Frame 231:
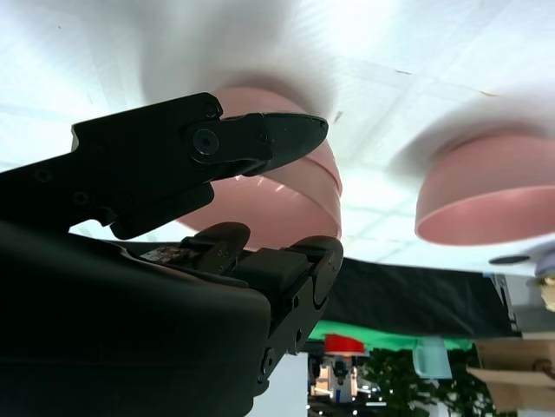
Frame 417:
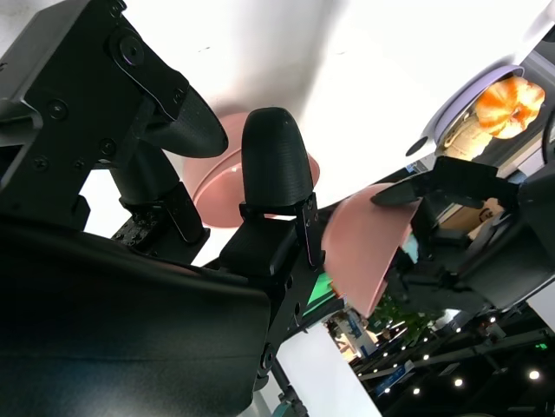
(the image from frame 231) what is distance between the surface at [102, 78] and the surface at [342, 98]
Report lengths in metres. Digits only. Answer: 0.149
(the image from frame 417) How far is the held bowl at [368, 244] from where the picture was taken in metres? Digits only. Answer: 0.268
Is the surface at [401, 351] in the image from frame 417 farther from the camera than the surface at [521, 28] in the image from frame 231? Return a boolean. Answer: true
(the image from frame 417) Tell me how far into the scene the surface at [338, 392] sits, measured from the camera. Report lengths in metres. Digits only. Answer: 2.207
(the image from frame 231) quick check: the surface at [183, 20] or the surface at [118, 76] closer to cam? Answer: surface at [183, 20]
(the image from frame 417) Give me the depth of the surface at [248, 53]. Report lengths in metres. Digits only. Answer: 0.274
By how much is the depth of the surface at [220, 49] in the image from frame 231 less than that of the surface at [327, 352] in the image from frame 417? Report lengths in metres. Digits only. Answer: 2.127
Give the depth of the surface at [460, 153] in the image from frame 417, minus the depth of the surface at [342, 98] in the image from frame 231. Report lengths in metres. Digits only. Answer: 0.482
